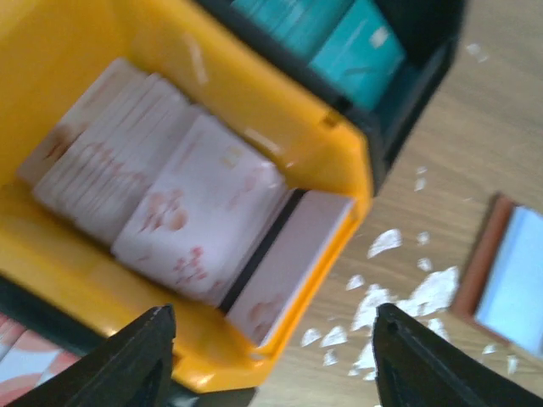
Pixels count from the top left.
tool tip to the card @ (280, 277), distance please
Measure in mm. Tell me briefly. Around 75 mm to the card @ (280, 277).
